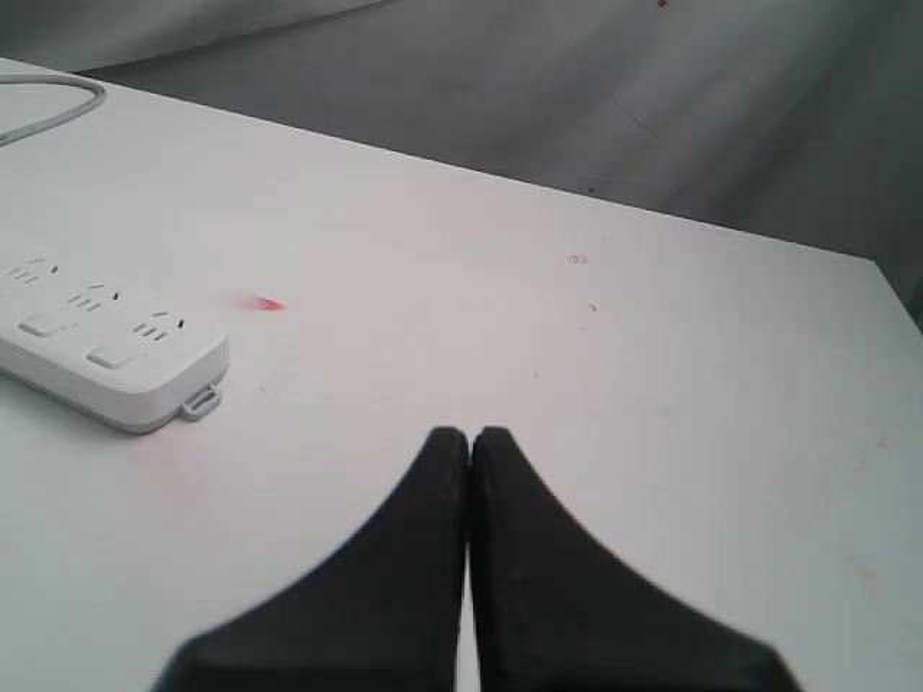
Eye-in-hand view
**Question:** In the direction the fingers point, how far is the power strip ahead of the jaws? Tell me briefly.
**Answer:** 22.1 cm more.

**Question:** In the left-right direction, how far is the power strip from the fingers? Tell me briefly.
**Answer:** 17.7 cm to the left, more or less.

